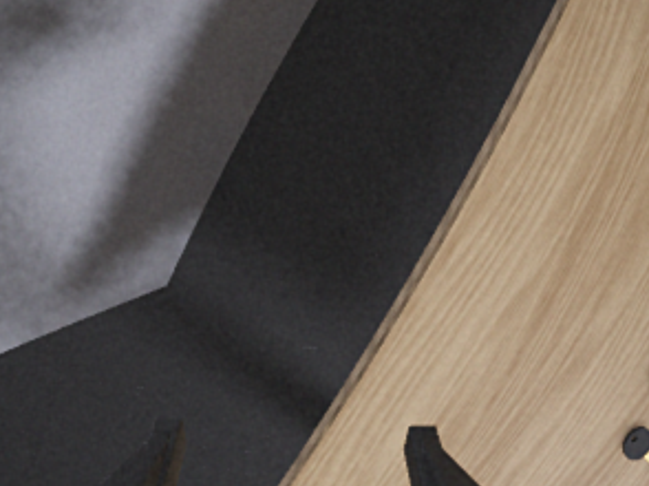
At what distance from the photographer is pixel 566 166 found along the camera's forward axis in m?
0.216

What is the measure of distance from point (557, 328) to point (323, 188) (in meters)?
0.798

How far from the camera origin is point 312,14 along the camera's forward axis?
0.973 m

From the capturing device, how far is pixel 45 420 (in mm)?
1111

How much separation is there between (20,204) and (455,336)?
433 millimetres

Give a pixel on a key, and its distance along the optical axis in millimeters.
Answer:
(641, 447), 217 millimeters

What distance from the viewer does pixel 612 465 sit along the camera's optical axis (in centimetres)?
22.3

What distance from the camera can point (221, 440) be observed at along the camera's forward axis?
106.0cm

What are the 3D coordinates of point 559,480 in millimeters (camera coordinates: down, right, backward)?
(124, 129, -226)

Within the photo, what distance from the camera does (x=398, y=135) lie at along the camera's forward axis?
0.975 metres

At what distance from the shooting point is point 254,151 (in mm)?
1006

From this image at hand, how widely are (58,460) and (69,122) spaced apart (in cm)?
107.3

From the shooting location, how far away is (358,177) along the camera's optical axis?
0.989m

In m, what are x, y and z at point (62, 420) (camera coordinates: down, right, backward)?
(0.450, -0.678, -1.105)
